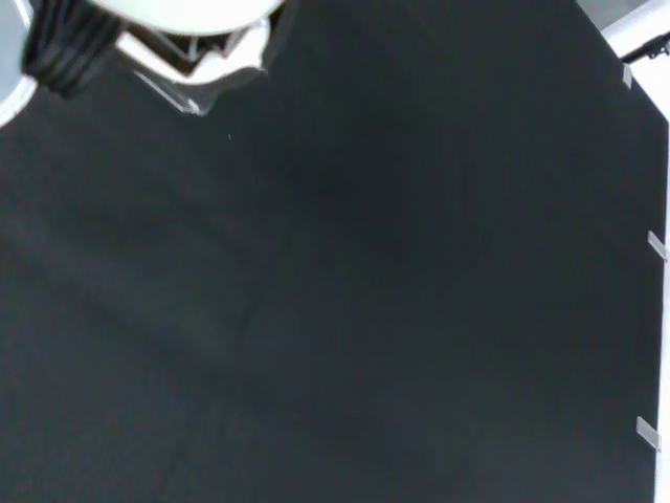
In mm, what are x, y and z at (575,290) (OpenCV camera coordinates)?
(242, 39, 656)

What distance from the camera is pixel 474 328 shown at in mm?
541

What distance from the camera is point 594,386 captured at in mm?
630

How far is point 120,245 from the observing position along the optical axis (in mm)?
364

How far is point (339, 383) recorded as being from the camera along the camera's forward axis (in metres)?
0.435

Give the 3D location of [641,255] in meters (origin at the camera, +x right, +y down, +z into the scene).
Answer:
(0.362, 0.003, 0.770)

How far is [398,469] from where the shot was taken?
44.7cm

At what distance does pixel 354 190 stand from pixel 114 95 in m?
0.187

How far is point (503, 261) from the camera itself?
1.943 feet

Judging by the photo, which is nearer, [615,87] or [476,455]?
[476,455]

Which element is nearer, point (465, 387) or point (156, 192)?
point (156, 192)

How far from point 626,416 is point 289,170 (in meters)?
0.441

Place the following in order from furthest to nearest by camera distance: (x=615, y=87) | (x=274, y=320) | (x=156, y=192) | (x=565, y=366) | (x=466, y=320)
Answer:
1. (x=615, y=87)
2. (x=565, y=366)
3. (x=466, y=320)
4. (x=274, y=320)
5. (x=156, y=192)

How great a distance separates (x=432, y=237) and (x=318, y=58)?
0.173 meters

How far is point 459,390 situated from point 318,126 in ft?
0.770

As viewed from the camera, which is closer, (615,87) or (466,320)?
(466,320)

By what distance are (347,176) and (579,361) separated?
31.0 cm

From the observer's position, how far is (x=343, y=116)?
50.9cm

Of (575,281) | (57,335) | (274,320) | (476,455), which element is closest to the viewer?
(57,335)

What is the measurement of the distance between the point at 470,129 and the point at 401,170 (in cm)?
11.9

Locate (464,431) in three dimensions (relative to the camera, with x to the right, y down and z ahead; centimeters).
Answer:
(9.8, 13.9, 49.9)

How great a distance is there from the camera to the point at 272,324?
1.357ft

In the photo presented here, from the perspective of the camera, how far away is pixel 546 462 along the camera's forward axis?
553 mm
